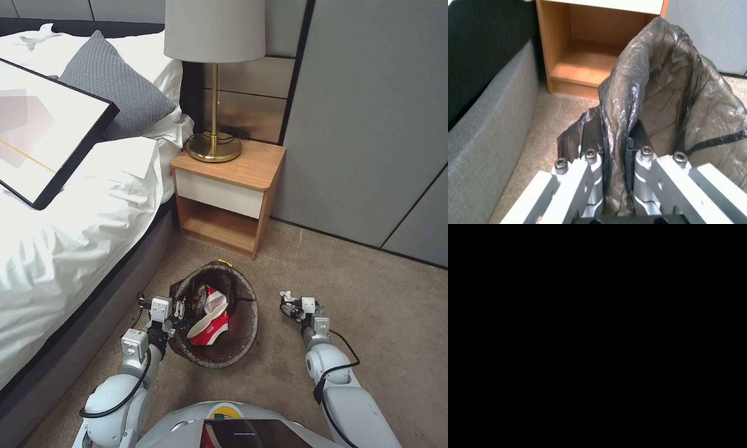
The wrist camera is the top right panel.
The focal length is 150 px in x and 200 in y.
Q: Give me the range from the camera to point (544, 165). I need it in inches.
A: 16.6 in
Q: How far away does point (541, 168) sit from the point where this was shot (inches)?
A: 16.4 in
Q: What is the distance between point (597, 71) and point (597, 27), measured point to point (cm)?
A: 21.3 cm
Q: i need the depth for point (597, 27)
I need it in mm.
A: 708 mm
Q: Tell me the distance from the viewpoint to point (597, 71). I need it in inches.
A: 23.3 in
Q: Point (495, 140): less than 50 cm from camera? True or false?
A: True
